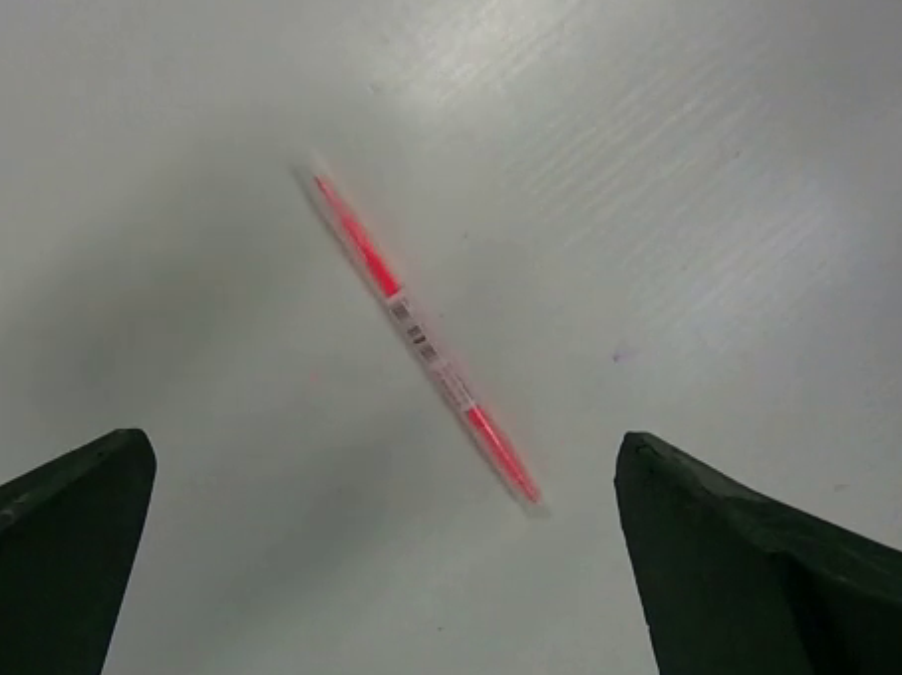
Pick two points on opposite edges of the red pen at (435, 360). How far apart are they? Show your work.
Real size ~ 14.6 cm
Edges: (308, 172), (540, 514)
Size in the image = sqrt((540 - 308)**2 + (514 - 172)**2) = 413 px
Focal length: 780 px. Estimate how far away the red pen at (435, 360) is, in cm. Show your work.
Depth = focal length * real size / size in the image = 780 * 14.6 / 413 = 27.6 cm
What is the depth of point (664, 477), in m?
0.122
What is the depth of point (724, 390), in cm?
27.6
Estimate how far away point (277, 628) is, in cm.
29.1
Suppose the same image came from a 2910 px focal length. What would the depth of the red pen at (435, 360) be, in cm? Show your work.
Depth = focal length * real size / size in the image = 2910 * 14.6 / 413 = 102.9 cm
